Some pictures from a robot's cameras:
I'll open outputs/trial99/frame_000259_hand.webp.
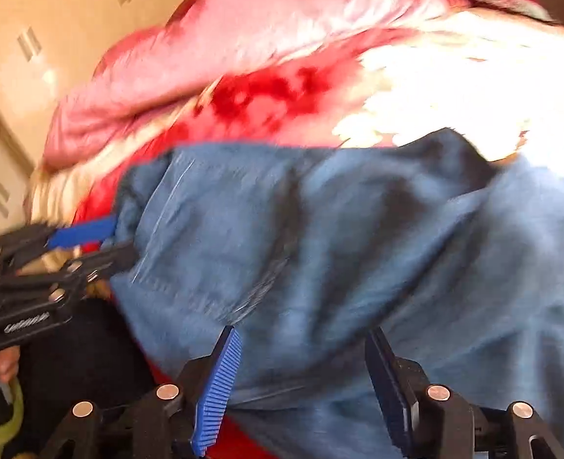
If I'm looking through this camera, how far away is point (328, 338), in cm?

14.3

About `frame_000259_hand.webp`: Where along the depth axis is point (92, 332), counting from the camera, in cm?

20.6

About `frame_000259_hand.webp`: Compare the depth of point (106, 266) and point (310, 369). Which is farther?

point (106, 266)

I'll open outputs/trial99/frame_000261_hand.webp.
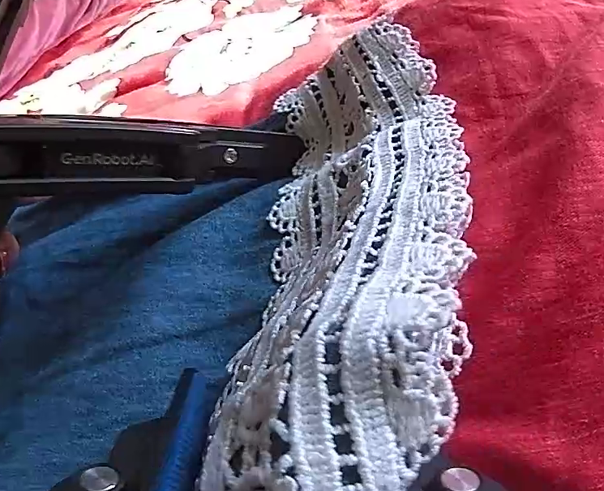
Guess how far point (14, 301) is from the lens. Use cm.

18.4

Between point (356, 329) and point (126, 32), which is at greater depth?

point (126, 32)

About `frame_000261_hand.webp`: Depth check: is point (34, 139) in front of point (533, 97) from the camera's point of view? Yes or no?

Yes

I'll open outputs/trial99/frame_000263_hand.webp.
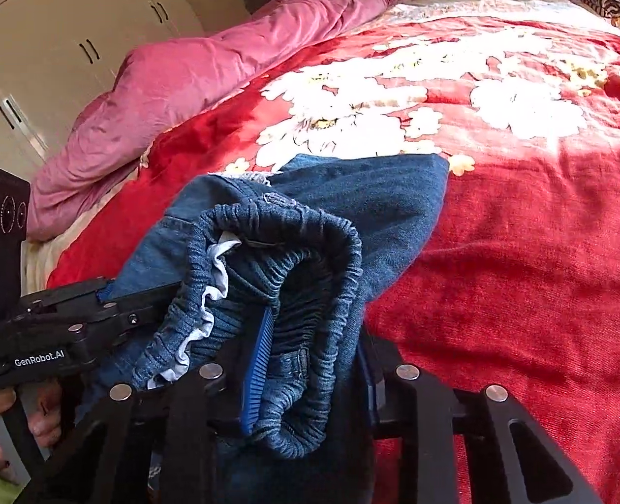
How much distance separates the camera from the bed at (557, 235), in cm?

11.3

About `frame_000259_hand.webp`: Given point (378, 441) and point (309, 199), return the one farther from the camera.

point (309, 199)

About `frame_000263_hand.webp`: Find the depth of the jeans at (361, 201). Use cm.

14.6

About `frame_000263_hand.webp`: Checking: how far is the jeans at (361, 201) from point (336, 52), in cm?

44.2

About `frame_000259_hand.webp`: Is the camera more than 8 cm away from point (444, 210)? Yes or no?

Yes

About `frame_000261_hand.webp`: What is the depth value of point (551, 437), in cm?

9.0

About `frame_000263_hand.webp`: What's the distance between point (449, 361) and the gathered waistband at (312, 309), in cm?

6.1

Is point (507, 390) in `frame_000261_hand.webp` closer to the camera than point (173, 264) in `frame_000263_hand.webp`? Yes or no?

Yes

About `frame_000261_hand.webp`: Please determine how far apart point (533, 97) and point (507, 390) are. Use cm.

11.2

